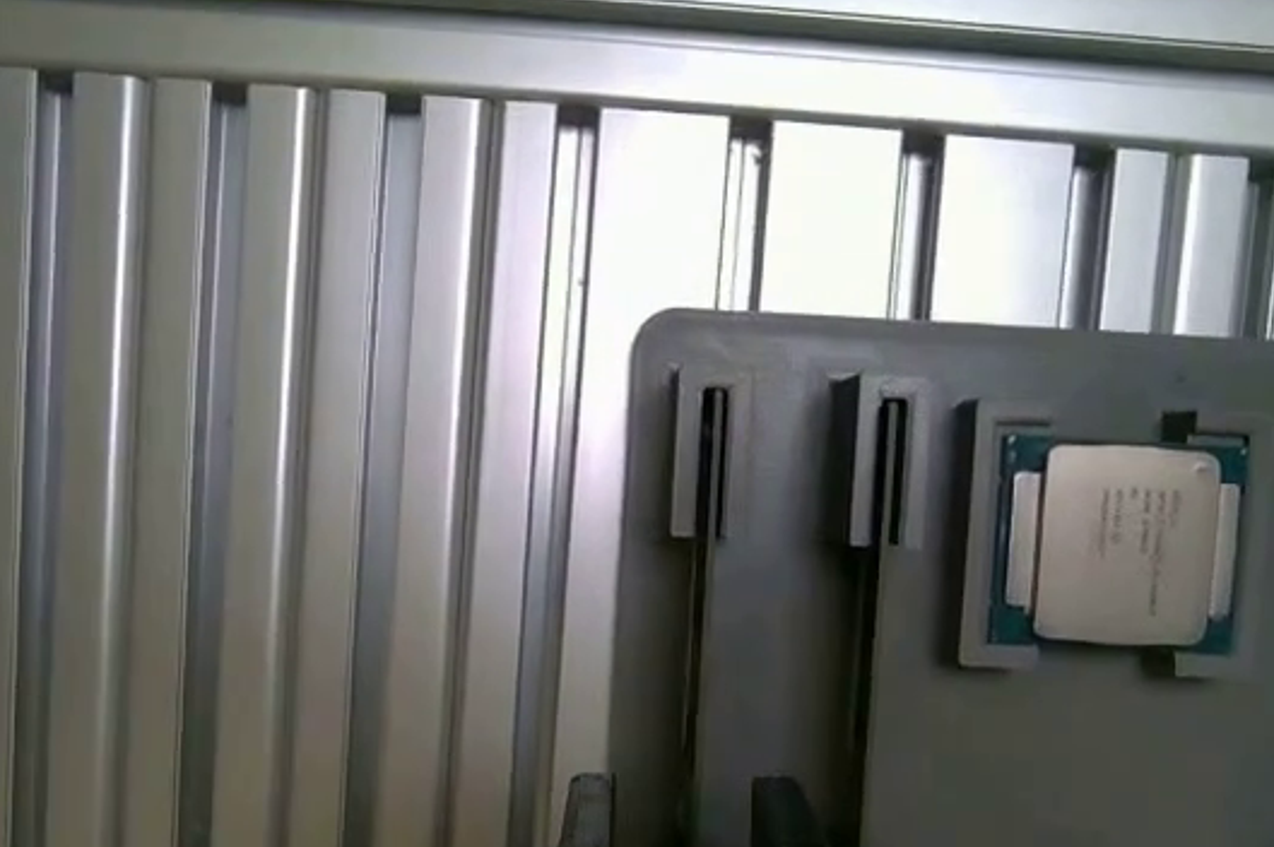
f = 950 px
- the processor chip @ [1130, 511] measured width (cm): 4
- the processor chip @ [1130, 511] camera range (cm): 20
